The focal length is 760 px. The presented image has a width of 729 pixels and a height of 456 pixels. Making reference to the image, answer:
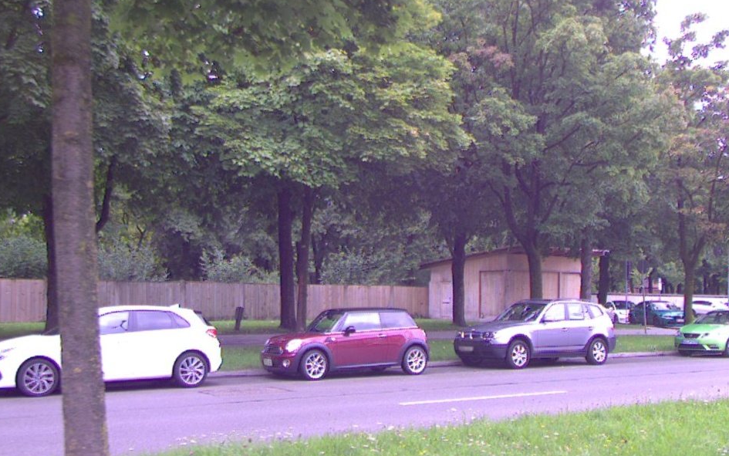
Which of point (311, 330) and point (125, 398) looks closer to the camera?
point (125, 398)

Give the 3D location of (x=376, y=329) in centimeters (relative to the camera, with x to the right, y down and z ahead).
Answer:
(23, 205, 1597)

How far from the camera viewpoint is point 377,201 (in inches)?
1308

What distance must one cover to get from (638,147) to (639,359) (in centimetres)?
629

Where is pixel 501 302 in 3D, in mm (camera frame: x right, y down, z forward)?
(6979, 3645, 38958)

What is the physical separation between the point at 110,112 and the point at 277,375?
5667 mm

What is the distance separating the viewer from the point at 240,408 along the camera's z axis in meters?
9.97

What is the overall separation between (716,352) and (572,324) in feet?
18.5

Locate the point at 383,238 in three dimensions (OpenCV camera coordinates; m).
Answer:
(1.09, 0.60, 45.96)

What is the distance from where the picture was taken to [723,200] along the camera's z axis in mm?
29816

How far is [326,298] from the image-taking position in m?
40.3

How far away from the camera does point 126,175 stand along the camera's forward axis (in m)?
23.3

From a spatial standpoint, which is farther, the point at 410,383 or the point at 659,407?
the point at 410,383

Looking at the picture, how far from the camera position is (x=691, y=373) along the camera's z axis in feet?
49.8

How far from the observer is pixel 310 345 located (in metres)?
15.1

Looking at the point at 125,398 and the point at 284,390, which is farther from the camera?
the point at 284,390

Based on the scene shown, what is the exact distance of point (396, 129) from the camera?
54.2 ft

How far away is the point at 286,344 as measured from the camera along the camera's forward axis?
49.4 ft

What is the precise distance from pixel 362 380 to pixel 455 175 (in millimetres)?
13770

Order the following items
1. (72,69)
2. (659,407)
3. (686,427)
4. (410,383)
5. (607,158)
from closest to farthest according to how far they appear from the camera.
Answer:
(72,69)
(686,427)
(659,407)
(410,383)
(607,158)

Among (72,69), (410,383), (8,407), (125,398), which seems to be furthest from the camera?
(410,383)

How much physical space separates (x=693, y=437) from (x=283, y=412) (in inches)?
198

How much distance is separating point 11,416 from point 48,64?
7145 mm
